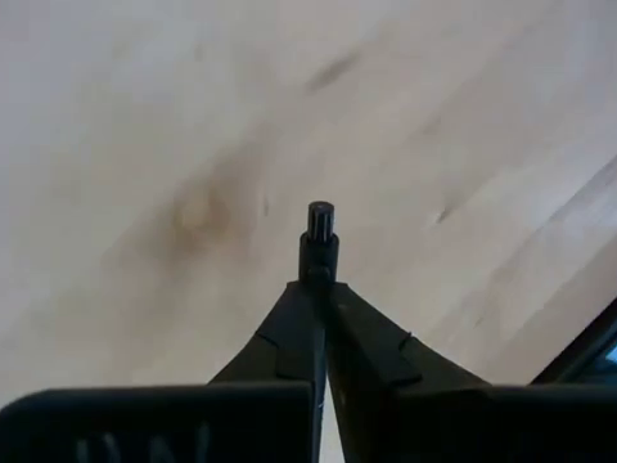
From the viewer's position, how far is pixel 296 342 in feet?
0.234

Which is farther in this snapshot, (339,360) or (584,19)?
(584,19)

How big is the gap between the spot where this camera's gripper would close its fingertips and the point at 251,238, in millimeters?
72

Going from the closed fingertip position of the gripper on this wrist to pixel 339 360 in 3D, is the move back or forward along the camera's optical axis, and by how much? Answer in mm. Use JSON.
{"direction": "back", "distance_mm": 28}

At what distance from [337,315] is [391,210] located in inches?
4.78

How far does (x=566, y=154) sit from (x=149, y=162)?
0.215 metres

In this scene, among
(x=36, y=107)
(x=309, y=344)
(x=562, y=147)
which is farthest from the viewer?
(x=562, y=147)

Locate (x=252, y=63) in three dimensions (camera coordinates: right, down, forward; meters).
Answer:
(-0.021, -0.064, 0.157)

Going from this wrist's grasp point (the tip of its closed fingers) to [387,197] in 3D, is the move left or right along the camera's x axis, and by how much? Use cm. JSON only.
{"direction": "right", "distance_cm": 3.4}

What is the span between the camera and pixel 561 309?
0.266m

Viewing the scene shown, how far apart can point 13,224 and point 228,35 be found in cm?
10.2

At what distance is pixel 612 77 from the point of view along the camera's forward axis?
0.232 meters

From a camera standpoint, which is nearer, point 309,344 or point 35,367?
point 309,344

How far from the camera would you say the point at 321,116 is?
0.569 feet

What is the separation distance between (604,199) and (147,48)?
0.853 ft

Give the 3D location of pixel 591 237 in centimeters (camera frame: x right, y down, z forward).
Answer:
(16.9, 0.4, 25.9)

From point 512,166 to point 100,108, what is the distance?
0.636ft

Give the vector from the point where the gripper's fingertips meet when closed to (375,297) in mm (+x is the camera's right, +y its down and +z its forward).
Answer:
(30, 12, 98)

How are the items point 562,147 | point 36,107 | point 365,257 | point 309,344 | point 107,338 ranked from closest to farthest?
point 309,344
point 36,107
point 107,338
point 365,257
point 562,147

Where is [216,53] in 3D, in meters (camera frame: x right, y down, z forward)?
(-0.034, -0.065, 0.151)

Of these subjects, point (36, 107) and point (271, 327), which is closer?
point (271, 327)

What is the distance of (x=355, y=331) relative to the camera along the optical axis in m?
0.077

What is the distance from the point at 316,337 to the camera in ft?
0.255

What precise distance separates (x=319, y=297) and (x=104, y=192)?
3.85 inches

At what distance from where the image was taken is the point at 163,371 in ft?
0.569

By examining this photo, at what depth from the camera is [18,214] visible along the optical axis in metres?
0.138

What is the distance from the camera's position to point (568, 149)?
0.764 ft
